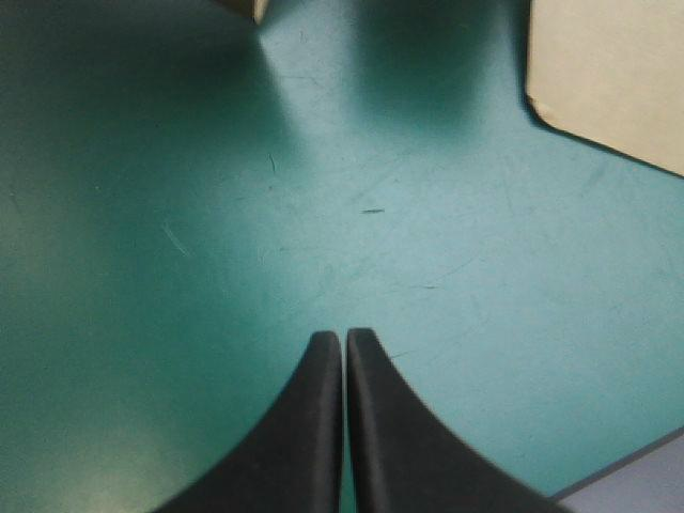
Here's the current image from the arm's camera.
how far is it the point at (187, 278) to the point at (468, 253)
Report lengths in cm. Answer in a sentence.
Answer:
My estimate is 12.0 cm.
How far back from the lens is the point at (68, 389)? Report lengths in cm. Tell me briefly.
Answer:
21.2 cm from the camera.
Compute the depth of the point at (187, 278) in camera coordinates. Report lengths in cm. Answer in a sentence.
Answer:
The camera is 22.6 cm from the point at (187, 278).
